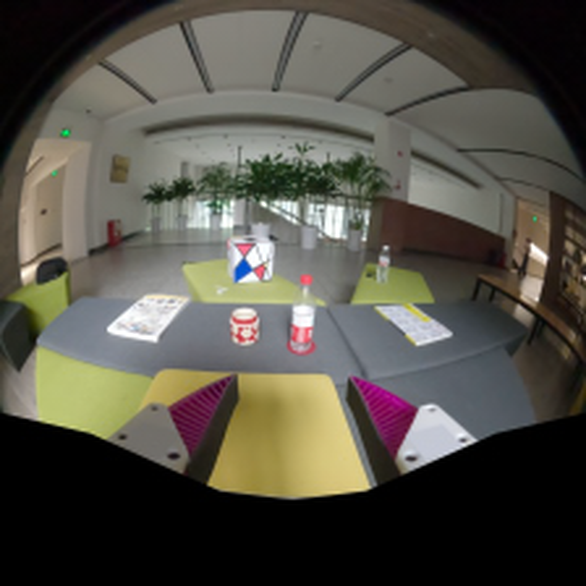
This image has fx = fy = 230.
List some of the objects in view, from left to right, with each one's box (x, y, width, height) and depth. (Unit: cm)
1. magazine: [107, 296, 81, 47]; 74.3 cm
2. red fire extinguisher box: [107, 220, 16, 26]; 372.3 cm
3. green potted plant: [141, 181, 29, 52]; 504.9 cm
4. green potted plant: [170, 178, 26, 52]; 520.8 cm
5. green stool: [183, 259, 115, 44]; 116.9 cm
6. green potted plant: [196, 162, 37, 68]; 537.0 cm
7. white patterned box: [228, 235, 47, 48]; 114.2 cm
8. red white cup: [230, 309, 29, 36]; 65.9 cm
9. green potted plant: [235, 154, 53, 84]; 345.4 cm
10. plastic bottle: [288, 275, 29, 78]; 61.6 cm
11. green potted plant: [301, 160, 36, 89]; 366.9 cm
12. green potted plant: [332, 152, 58, 99]; 371.5 cm
13. green stool: [351, 264, 83, 39]; 134.3 cm
14. magazine: [374, 303, 79, 42]; 82.7 cm

